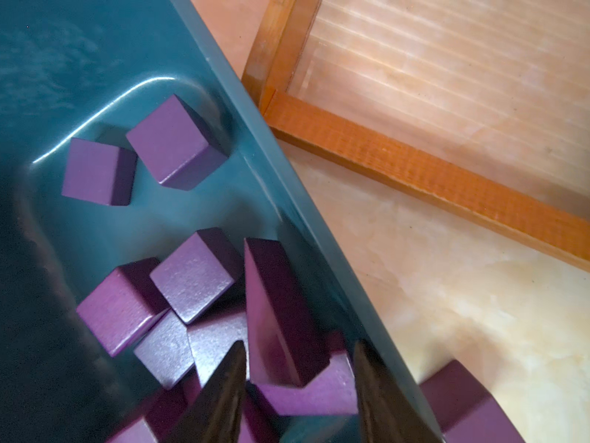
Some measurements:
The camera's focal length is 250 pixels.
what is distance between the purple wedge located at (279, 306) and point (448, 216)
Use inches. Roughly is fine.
4 in.
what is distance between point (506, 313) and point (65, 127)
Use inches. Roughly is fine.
11 in.
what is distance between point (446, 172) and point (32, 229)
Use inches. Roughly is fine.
9 in.
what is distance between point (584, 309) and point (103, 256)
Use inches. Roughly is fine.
11 in.
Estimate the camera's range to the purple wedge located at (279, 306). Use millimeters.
102 mm.
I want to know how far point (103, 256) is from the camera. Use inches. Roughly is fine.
6 in.
